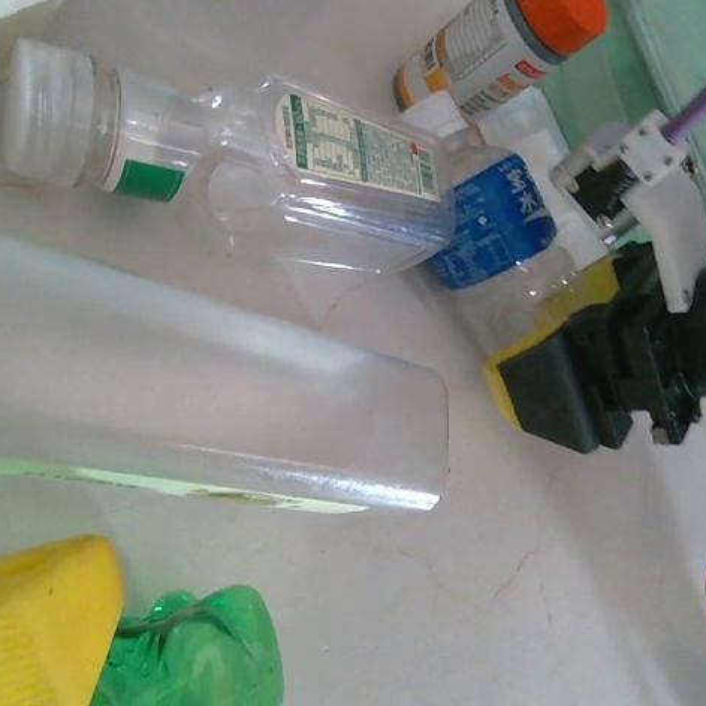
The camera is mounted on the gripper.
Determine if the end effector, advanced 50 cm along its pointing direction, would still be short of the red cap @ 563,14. no
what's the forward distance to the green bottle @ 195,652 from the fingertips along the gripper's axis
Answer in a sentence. The forward offset of the green bottle @ 195,652 from the gripper's fingertips along the gripper's axis is 3.4 cm.
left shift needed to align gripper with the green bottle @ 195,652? yes
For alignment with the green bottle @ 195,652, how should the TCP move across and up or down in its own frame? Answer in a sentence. The alignment correction needed for the green bottle @ 195,652 in gripper coordinates is 5.7 cm left and 6.8 cm down.
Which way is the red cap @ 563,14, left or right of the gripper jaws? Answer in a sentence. Horizontally, the red cap @ 563,14 is offset from the gripper to the right.
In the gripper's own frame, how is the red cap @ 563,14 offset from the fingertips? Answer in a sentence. The fingertips will meet the red cap @ 563,14 after a gripper-frame move of 6.9 cm right, 9.3 cm up and 23.4 cm forward.
